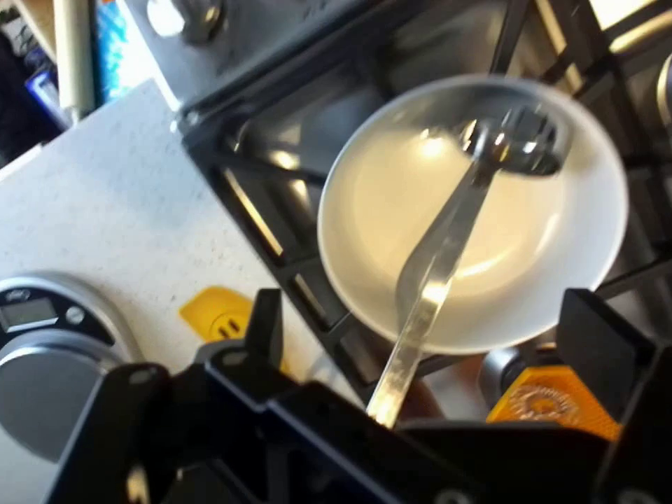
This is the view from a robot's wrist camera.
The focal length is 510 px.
Q1. If you measured straight from the white bowl at [374, 224] to the metal ladle-like utensil at [430, 294] with a ruler, what would you get, in centimeters? Number only.
A1. 6.4

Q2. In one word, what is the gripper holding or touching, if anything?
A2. Nothing

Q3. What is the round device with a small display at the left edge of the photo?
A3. A kitchen scale

Q4. Depth estimate for the spot at pixel [498, 99], please. I need it in centimeters. Number only.
A4. 30.0

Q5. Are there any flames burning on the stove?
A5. No, none visible

Q6. Compared with the spot at pixel [301, 323], is the white bowl at [374, 224] farther from the camera?
A6. No.

Q7. Compared to the metal ladle-like utensil at [430, 294], how much farther from the lens is the spot at pixel [454, 382], in centimeters? Number only.
A7. 14.2

